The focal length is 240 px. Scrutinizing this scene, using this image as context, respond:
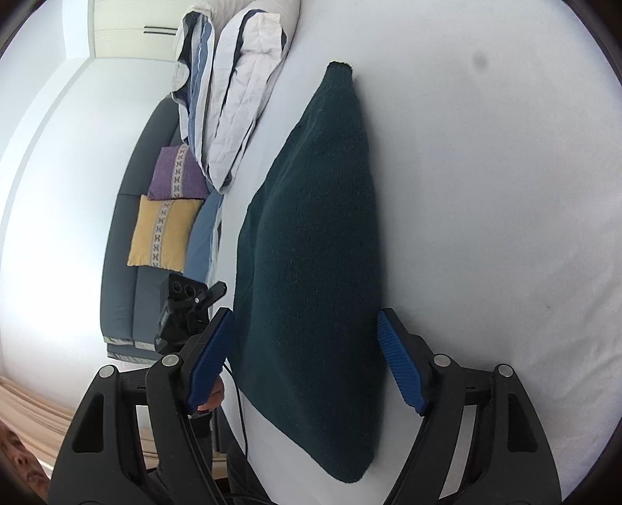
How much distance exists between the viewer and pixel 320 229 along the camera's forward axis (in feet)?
0.43

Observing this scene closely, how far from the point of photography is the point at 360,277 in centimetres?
12.9

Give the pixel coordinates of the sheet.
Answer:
(505, 194)

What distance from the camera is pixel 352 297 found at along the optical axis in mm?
126

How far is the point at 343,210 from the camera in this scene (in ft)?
0.44

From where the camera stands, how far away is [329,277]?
128 millimetres

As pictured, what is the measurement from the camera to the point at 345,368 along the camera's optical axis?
0.12 metres

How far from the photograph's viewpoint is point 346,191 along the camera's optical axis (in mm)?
136

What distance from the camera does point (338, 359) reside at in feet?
0.39

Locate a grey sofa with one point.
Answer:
[124, 252]

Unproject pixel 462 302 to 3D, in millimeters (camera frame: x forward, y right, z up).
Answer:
(91, 68, -23)
